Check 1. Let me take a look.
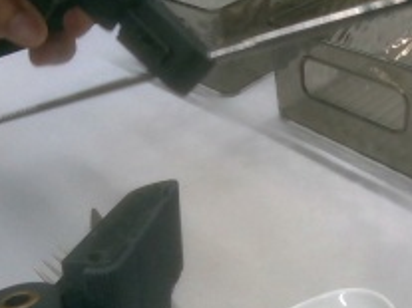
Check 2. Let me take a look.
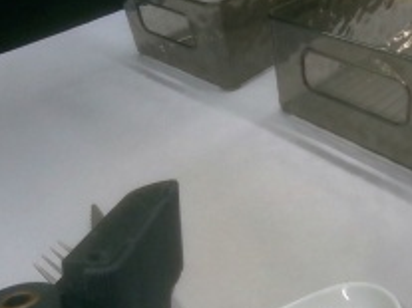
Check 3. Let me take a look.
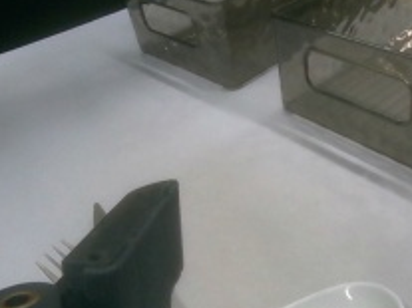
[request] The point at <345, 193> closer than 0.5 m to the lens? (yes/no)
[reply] yes
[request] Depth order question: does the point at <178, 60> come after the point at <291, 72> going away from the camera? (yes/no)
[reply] yes
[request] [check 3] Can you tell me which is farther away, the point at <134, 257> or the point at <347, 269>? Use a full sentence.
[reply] As for the point at <134, 257> and the point at <347, 269>, the farther away is the point at <347, 269>.
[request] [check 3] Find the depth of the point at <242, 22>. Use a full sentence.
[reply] The distance from the camera to the point at <242, 22> is 0.354 m.
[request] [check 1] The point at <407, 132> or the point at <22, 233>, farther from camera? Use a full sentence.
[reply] Between the point at <407, 132> and the point at <22, 233>, the greater distance from the camera belongs to the point at <22, 233>.
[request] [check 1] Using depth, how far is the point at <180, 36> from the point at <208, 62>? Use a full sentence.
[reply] The point at <208, 62> lies at a distance from the point at <180, 36> of about 0.016 m.
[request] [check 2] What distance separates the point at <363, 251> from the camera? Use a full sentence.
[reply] The depth of the point at <363, 251> is 0.220 m.
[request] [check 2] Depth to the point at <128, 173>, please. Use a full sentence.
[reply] The point at <128, 173> has a depth from the camera of 0.317 m.
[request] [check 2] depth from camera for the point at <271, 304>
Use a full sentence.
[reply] From the lens, the point at <271, 304> is about 0.208 m away.
